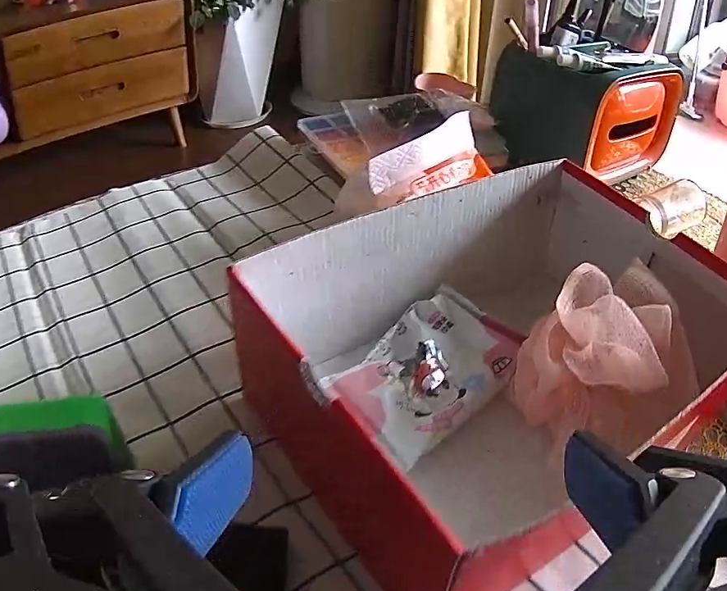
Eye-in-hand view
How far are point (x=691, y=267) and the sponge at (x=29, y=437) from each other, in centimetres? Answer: Around 42.3 centimetres, point to point.
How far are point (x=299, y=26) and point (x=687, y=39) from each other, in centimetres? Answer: Around 174.2 centimetres, point to point.
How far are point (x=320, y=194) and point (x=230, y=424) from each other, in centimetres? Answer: Around 27.4 centimetres, point to point.
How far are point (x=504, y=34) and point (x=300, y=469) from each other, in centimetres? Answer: Around 165.7 centimetres, point to point.
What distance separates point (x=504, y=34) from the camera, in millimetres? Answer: It's 1680 millimetres away.
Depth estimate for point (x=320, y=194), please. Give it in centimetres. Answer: Close to 58.8 centimetres.
